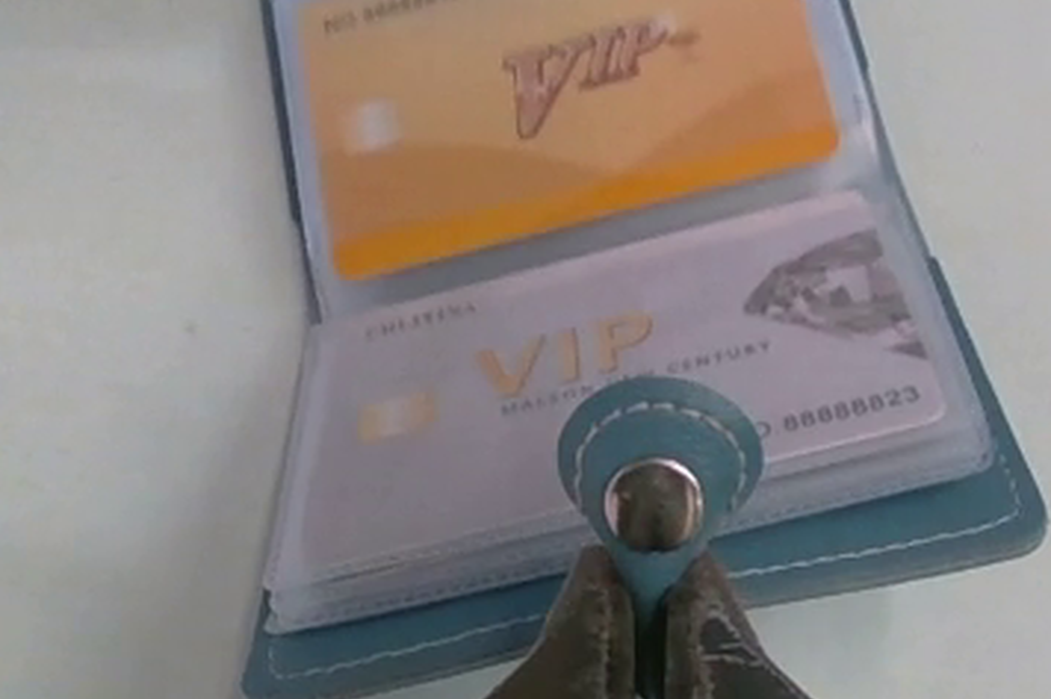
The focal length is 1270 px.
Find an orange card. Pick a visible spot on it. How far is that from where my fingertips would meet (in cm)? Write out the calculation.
Where the fingertips would meet: pixel (657, 577), depth ≈ 14.9 cm
Orange card: pixel (565, 81), depth ≈ 21.2 cm
Forward = object depth - fingertip depth = 21.2 - 14.9 = 6.3 cm
Right of the fingertips ≈ -1.6 cm
Down from the fingertips ≈ -7.5 cm
Straight-line distance = sqrt(forward^2 + right^2 + down^2) = sqrt(6.3^2 + (-1.6)^2 + (-7.5)^2) = 9.9 cm
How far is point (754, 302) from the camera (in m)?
0.178
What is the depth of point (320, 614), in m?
0.166
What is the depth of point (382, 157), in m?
0.214
